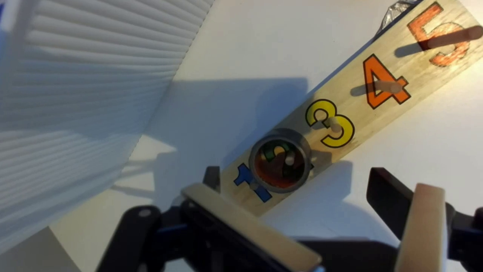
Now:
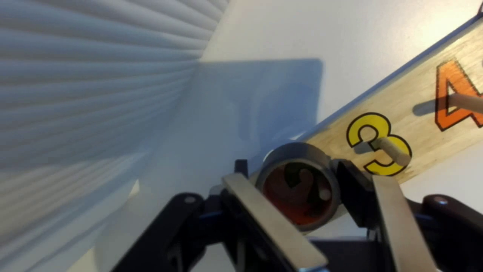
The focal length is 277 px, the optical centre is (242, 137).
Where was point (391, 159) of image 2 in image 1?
[340, 133]
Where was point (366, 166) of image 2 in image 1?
[322, 140]
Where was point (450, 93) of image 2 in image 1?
[375, 80]
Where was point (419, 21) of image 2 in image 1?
[348, 30]
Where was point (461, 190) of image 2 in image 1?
[395, 154]
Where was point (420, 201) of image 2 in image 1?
[365, 165]
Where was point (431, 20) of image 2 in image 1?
[356, 29]
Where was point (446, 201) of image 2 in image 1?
on the gripper
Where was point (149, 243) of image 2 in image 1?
on the gripper
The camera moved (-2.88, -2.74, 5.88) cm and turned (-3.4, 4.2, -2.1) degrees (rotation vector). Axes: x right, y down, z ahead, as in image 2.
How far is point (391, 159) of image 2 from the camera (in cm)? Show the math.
Match in image 1: (340, 133)
Lens distortion: small
Without the rotation = (340, 133) rotated by (3.4, -4.2, 2.1) degrees = (318, 120)
Shift in x = 318 − 391 = -73 px
Pixels from centre = 318 − 242 = 76 px
Depth = (focal length × move right − pixels from centre × move ahead) ÷ shift = (277 × (-2.88) − 76 × 5.88) ÷ (-73) = (-797.76 − 446.88) ÷ (-73) = -1244.64 ÷ (-73) = 17.0 cm
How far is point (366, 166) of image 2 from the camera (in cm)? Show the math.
Match in image 1: (322, 140)
Lens distortion: small
Without the rotation = (322, 140) rotated by (3.4, -4.2, 2.1) degrees = (301, 126)
Shift in x = 301 − 366 = -65 px
Pixels from centre = 301 − 242 = 59 px
Depth = (focal length × move right − pixels from centre × move ahead) ÷ shift = (277 × (-2.88) − 59 × 5.88) ÷ (-65) = (-797.76 − 346.92) ÷ (-65) = -1144.68 ÷ (-65) = 17.6 cm
